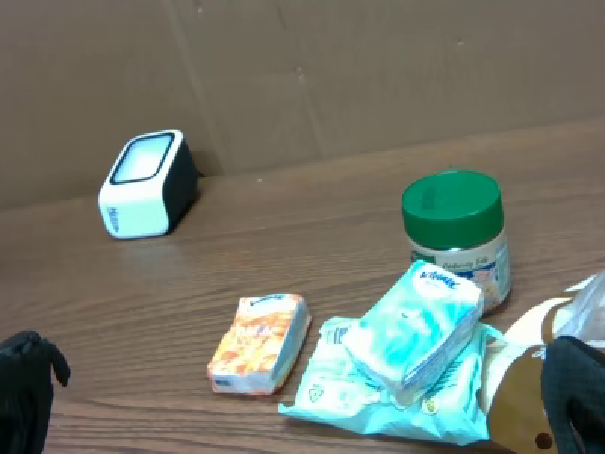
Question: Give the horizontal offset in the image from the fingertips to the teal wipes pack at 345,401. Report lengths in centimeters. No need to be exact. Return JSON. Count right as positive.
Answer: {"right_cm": 2}

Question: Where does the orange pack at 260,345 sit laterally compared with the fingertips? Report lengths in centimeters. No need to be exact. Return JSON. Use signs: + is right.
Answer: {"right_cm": -3}

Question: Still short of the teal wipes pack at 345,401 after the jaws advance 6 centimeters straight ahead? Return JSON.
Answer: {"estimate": true}

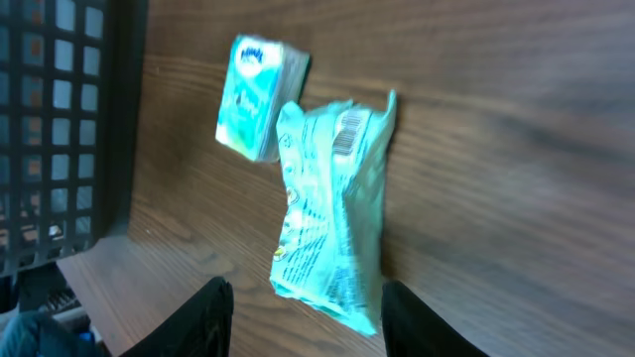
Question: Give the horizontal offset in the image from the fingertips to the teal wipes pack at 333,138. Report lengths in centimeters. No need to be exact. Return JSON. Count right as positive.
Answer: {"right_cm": 1}

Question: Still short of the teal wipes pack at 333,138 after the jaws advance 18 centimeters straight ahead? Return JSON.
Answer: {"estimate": false}

